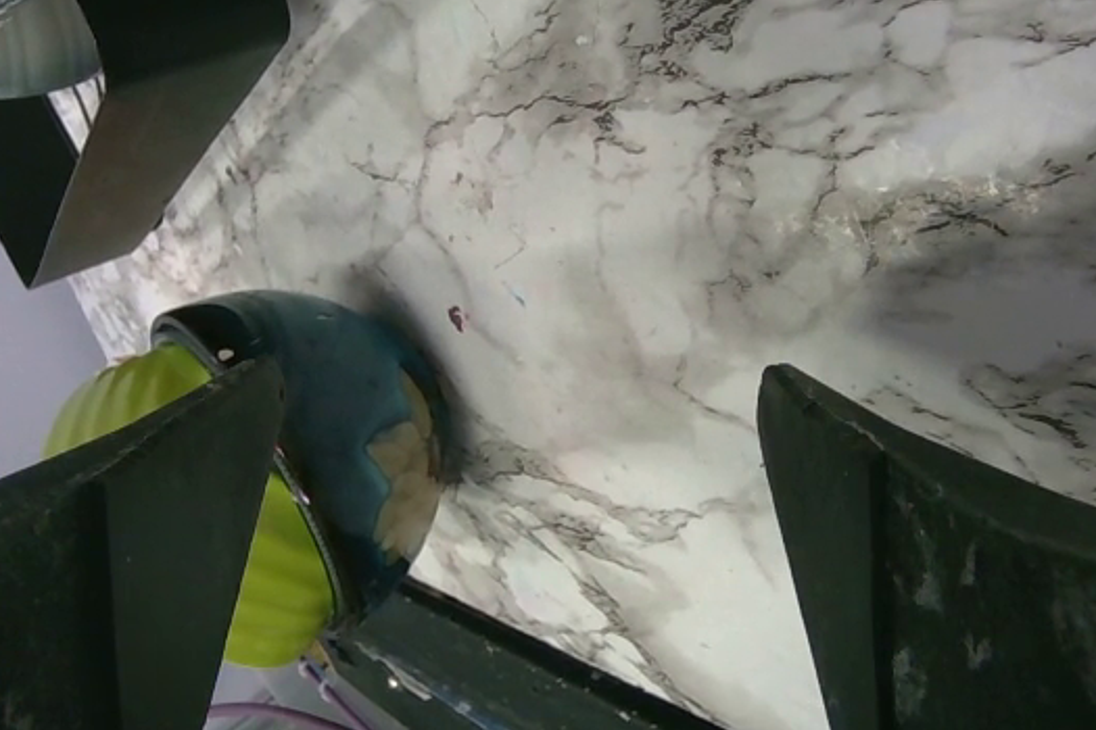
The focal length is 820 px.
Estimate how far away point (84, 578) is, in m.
0.087
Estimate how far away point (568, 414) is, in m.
0.240
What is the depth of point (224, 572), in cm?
12.3
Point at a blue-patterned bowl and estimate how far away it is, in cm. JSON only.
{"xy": [366, 414], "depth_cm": 24.9}
